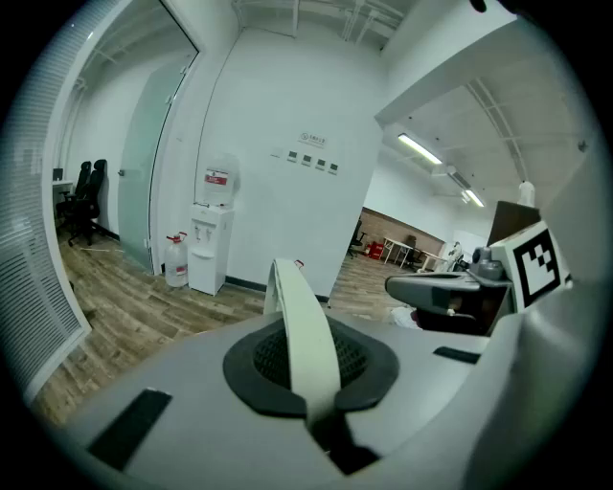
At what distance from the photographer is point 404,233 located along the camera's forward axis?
4057 mm

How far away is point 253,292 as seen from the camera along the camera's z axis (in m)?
1.389

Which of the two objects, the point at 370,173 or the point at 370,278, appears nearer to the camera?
the point at 370,173

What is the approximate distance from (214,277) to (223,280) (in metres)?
0.257

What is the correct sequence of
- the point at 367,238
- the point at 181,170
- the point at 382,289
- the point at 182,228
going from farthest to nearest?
the point at 367,238 > the point at 382,289 > the point at 182,228 > the point at 181,170

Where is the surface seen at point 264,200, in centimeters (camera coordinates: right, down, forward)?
(-35.7, -36.7, 119.2)

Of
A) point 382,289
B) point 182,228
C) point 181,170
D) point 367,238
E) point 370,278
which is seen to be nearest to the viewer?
point 181,170

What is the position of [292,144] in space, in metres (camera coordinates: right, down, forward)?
(-0.114, -0.820, 1.069)

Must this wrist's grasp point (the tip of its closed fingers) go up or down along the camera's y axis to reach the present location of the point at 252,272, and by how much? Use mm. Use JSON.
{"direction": "down", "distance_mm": 243}

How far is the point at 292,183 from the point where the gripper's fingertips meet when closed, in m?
1.206

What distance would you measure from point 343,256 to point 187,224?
5.063ft

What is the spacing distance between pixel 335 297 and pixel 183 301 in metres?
1.620

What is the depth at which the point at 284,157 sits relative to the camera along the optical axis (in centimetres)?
109.6

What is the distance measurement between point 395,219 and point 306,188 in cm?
375.6

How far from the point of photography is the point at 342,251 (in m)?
1.405

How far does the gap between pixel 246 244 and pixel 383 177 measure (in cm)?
381.8

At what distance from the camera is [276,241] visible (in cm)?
131.3

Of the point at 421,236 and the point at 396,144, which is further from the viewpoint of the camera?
the point at 421,236

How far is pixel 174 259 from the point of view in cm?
97.4

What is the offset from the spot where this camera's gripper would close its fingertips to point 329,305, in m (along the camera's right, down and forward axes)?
(0.258, 0.657, 1.428)

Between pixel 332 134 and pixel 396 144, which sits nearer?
pixel 332 134

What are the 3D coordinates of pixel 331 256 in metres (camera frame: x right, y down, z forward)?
(0.253, 0.130, 1.410)

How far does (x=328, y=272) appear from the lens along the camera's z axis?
146.3 centimetres

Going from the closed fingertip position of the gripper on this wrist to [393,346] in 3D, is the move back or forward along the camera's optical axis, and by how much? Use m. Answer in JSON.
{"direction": "back", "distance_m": 0.049}

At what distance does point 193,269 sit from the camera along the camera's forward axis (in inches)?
41.24

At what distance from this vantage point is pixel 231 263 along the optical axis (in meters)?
1.338

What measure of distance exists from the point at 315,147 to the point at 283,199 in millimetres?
527
